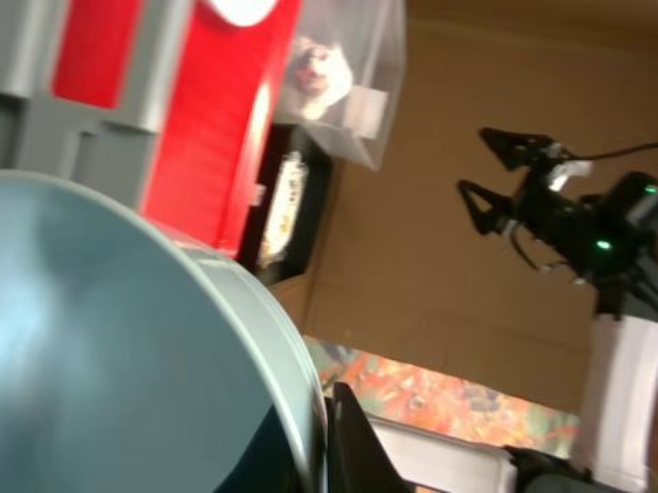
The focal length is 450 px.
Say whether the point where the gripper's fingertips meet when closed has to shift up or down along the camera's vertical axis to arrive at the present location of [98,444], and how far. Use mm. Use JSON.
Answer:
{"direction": "down", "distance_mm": 23}

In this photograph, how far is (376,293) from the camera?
1.031 m

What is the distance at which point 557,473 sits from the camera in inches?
18.52

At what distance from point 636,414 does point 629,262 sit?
0.161 metres

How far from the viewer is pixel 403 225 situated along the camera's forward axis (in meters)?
1.012

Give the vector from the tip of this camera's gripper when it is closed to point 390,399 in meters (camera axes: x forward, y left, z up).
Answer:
(2.319, -0.332, -0.795)

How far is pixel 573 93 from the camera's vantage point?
929 mm

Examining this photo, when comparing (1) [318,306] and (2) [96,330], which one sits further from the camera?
(1) [318,306]

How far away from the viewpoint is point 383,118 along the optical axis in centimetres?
74.2

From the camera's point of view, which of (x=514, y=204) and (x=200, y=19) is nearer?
(x=200, y=19)

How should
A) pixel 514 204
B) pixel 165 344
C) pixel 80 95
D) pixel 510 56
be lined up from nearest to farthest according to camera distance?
1. pixel 165 344
2. pixel 80 95
3. pixel 514 204
4. pixel 510 56

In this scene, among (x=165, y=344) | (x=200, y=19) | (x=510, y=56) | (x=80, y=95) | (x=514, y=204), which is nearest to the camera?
(x=165, y=344)

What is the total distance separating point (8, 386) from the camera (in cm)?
12.1

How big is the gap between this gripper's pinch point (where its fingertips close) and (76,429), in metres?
0.078

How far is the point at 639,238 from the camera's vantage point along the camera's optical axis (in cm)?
49.0

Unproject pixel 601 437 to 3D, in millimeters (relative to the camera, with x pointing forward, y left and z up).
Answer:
(476, -290, -204)

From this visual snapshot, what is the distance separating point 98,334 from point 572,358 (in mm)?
1021

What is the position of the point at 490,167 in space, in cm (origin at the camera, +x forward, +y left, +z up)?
(96.9, -34.8, 17.0)

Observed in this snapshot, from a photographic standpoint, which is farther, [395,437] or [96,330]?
[395,437]

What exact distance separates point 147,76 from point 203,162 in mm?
246

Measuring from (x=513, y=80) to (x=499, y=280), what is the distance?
42.9 centimetres

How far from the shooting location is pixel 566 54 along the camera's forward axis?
0.930 metres

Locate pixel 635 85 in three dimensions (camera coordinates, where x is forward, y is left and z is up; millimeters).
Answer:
(906, -619, 326)

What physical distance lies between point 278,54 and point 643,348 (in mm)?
492

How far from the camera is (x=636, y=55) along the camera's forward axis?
904 mm

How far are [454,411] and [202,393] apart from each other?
8.049 feet

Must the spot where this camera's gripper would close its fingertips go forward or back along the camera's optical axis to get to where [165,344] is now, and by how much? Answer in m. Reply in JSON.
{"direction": "forward", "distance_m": 0.028}
